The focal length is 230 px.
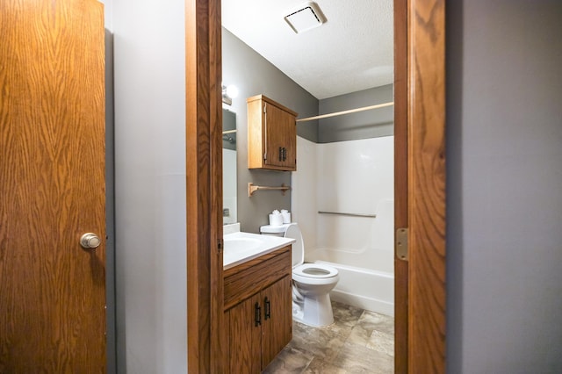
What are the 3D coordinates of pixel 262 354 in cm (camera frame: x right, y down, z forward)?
(-11, 104, 141)

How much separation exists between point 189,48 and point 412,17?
0.73 metres

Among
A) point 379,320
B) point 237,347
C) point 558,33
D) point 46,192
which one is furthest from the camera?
point 379,320

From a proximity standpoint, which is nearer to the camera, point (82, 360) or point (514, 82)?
point (514, 82)

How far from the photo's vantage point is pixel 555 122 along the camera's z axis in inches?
15.2

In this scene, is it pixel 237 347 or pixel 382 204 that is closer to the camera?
pixel 237 347

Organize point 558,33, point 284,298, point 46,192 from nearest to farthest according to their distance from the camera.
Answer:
1. point 558,33
2. point 46,192
3. point 284,298

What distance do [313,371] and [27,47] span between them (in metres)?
2.21

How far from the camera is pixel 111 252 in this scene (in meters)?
1.18

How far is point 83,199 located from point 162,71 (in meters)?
0.65

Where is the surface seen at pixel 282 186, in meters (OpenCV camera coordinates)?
(0.01, 0.00, 2.55)

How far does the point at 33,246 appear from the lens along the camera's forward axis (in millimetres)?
875

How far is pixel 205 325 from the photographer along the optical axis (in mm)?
840

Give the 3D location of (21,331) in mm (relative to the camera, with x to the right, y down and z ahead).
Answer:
(-971, 541, 853)

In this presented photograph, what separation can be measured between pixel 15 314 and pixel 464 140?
1.51 m

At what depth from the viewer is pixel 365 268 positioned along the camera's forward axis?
287 centimetres

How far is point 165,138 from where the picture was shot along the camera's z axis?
95cm

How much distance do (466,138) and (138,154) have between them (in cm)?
120

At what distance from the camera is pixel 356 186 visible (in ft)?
9.87

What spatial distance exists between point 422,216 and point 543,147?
0.22m

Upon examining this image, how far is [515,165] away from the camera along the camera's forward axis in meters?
0.41

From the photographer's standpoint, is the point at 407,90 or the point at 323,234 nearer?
the point at 407,90

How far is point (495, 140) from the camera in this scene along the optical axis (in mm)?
426
